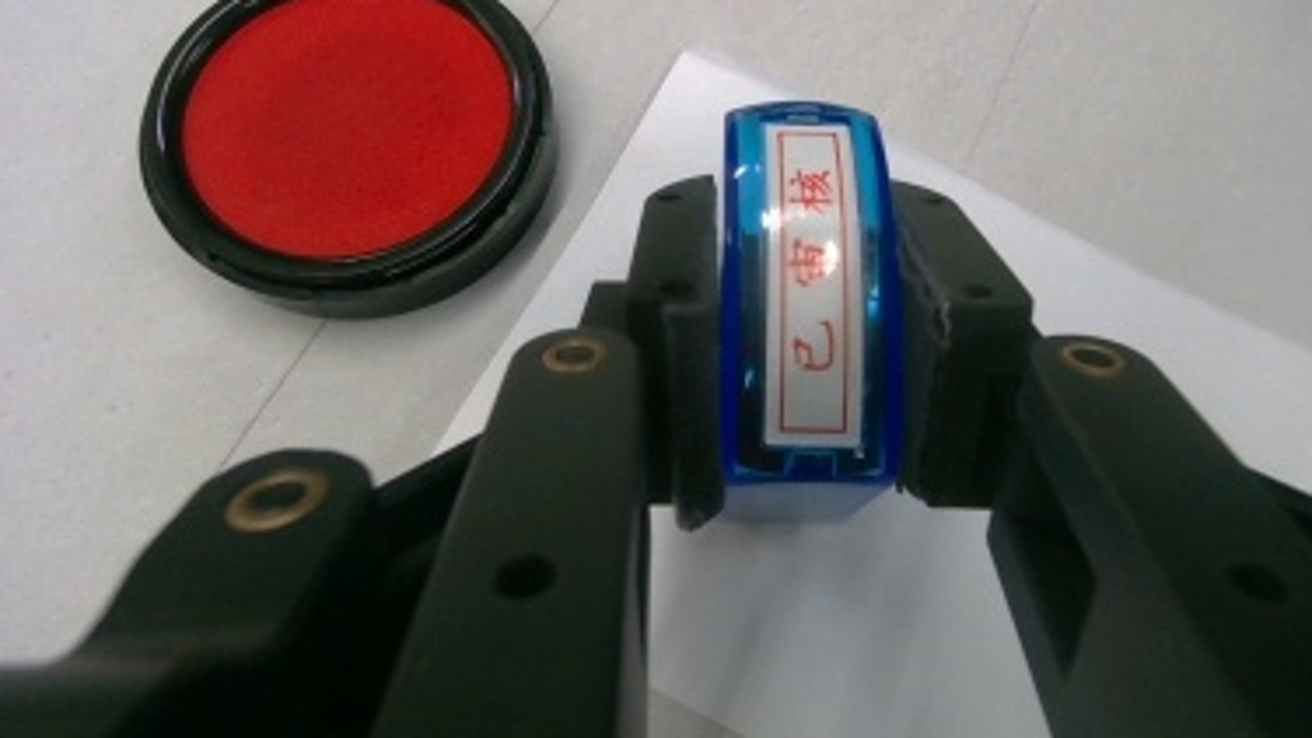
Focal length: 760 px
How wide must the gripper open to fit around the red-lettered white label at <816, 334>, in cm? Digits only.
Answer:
1.1
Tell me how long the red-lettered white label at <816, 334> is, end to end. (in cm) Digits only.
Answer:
4.0
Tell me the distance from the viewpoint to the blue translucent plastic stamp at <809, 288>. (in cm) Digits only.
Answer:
9.1
